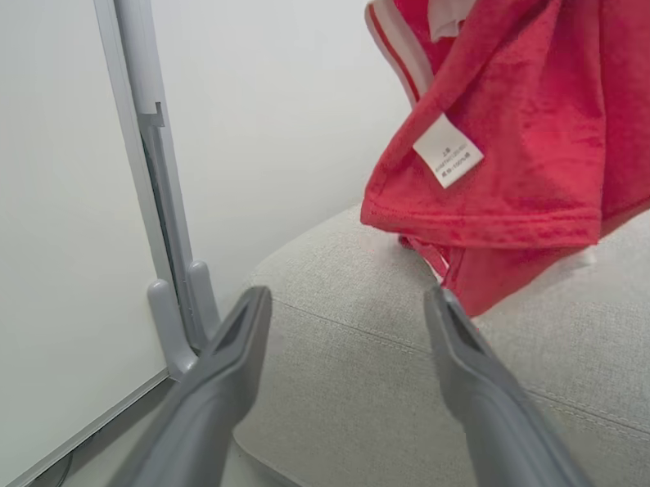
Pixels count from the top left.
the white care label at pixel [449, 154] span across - 3cm.
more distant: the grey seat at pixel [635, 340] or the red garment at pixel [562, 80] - The grey seat.
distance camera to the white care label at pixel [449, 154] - 20cm.
